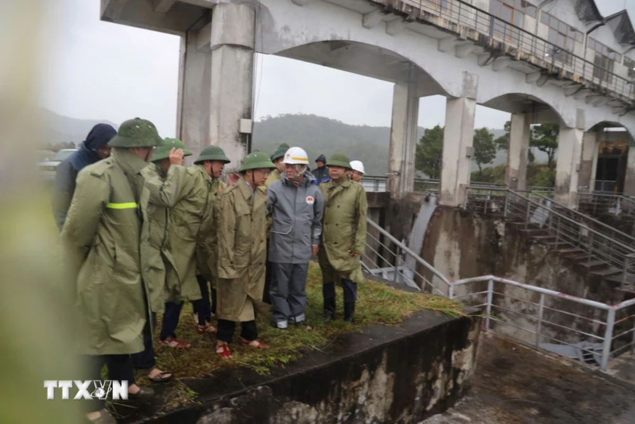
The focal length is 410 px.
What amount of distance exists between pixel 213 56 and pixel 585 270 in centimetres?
938

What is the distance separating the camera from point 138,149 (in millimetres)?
2289

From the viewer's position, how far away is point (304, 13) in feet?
25.6

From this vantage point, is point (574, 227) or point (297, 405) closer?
point (297, 405)

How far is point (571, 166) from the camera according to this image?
50.9ft

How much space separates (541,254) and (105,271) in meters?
10.6

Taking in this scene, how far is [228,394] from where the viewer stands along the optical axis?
268cm

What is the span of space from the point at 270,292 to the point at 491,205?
35.3ft

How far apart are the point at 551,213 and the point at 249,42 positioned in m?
9.14

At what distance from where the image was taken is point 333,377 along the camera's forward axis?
3.32m

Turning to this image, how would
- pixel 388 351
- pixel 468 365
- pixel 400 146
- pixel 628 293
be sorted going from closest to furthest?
pixel 388 351
pixel 468 365
pixel 628 293
pixel 400 146

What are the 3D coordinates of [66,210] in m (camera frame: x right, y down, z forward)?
(-1.26, -0.01, 2.08)

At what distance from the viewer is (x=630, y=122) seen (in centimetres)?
1867

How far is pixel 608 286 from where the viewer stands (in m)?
9.25

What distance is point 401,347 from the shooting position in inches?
154

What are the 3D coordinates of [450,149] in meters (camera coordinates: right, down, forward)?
(3.88, -1.81, 12.01)

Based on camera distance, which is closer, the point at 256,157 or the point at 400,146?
the point at 256,157

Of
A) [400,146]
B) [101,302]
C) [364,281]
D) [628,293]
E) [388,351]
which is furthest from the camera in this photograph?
[400,146]

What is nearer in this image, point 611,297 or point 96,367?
point 96,367

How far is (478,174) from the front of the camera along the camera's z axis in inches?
1448

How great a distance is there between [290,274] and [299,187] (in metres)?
0.82

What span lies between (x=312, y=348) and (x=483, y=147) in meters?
35.9

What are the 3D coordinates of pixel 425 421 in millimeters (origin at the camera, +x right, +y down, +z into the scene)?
(1118, 2170, 4281)
